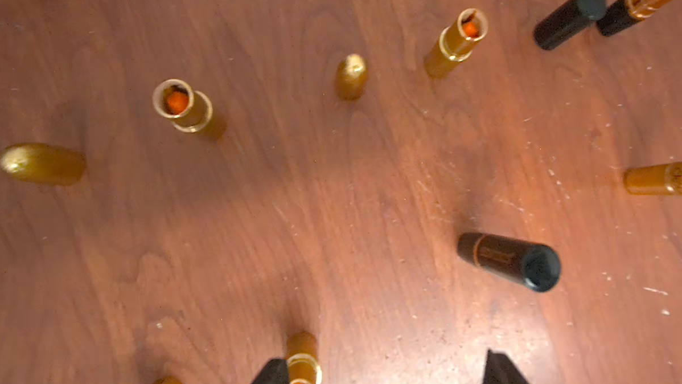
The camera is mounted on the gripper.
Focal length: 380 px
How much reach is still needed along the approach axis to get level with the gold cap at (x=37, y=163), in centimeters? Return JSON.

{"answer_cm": 9.7}

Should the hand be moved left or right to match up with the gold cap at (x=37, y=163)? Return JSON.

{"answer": "left"}

